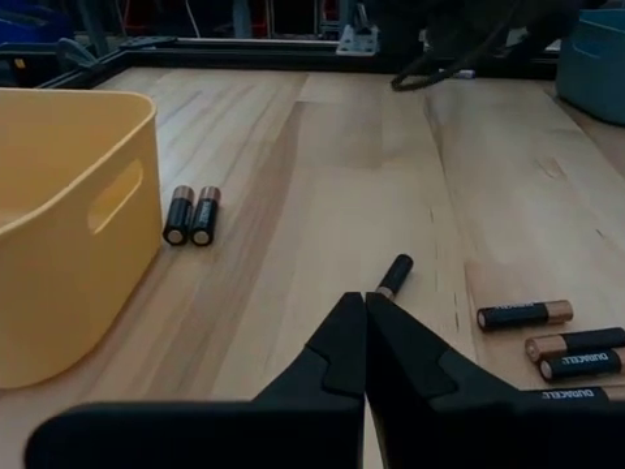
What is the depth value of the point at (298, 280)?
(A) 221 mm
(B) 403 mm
A
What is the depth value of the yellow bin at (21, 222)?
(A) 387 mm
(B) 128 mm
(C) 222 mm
B
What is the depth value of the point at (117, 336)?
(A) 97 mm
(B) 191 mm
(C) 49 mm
B
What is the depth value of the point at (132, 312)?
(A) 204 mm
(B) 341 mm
A
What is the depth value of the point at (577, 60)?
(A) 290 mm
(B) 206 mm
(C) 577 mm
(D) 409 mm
D
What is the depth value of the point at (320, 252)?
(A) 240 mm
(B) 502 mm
A
